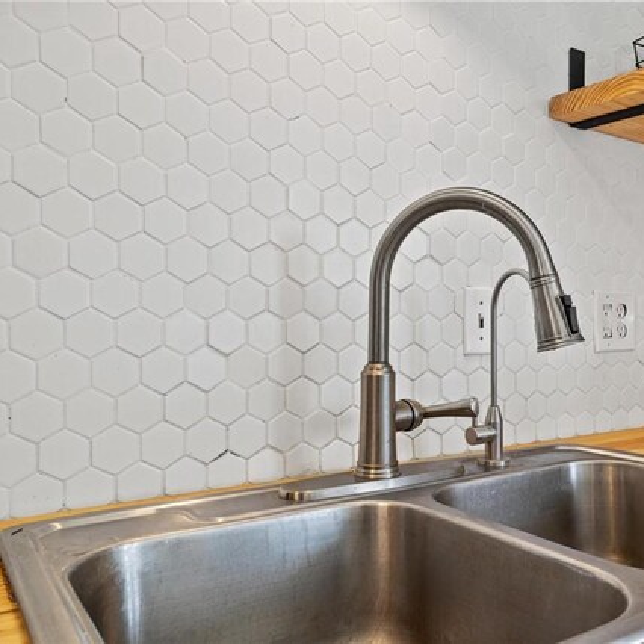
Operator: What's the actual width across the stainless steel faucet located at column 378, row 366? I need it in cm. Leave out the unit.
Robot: 24.7
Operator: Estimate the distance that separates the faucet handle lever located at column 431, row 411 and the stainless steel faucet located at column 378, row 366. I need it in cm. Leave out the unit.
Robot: 9.4
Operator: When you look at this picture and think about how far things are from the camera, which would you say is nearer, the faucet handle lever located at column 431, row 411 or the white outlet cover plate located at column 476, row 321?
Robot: faucet handle lever
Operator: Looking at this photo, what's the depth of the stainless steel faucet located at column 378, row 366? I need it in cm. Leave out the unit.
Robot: 113.3
